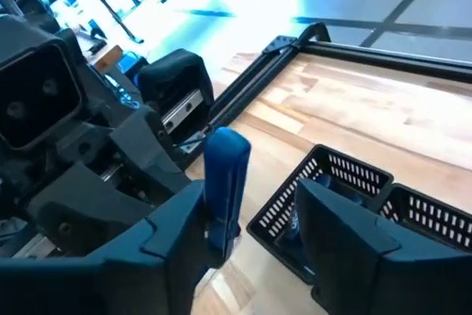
To point right at the dark blue stick, I need to shift 0.01m left and 0.01m up.
